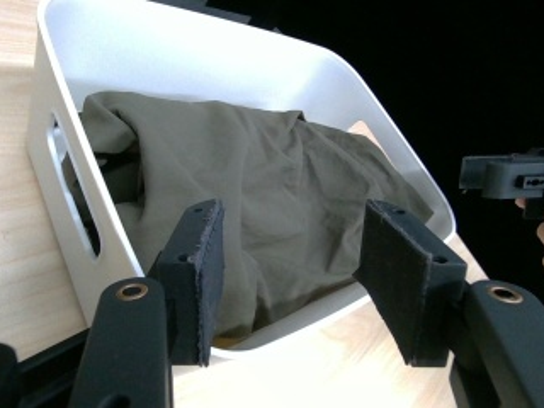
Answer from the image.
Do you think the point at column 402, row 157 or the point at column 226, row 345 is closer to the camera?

The point at column 226, row 345.

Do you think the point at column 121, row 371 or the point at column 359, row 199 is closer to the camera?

The point at column 121, row 371.

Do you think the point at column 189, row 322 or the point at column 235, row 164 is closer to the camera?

The point at column 189, row 322.

